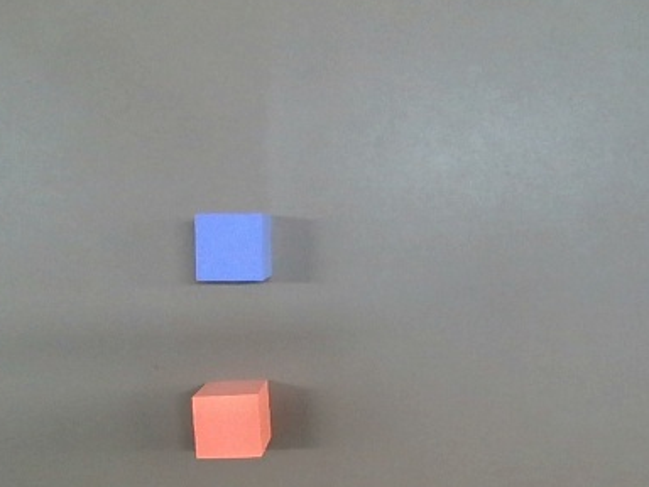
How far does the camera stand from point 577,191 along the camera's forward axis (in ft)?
2.047

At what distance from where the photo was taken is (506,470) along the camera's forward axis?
638 millimetres

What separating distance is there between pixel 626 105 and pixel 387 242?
0.260 metres

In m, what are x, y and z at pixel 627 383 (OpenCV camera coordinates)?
(0.302, 0.138, 0.626)

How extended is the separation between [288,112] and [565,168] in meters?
0.271

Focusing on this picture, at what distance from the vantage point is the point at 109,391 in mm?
667

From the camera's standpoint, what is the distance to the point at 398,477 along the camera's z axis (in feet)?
2.125

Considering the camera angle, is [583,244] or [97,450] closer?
[583,244]

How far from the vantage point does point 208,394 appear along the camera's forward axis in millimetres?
609

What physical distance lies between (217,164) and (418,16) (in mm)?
236

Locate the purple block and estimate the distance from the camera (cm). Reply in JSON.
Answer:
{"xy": [230, 247], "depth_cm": 59.1}

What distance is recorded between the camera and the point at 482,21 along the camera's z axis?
2.050ft

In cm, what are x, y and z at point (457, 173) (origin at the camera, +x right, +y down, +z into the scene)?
(12.8, -6.7, 63.2)

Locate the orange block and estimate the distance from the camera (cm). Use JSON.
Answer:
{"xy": [230, 416], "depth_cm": 59.9}

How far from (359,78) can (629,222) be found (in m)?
0.294

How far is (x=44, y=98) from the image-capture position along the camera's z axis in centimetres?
66.0

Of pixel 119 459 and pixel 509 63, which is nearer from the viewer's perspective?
pixel 509 63

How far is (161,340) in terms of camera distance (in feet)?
2.170
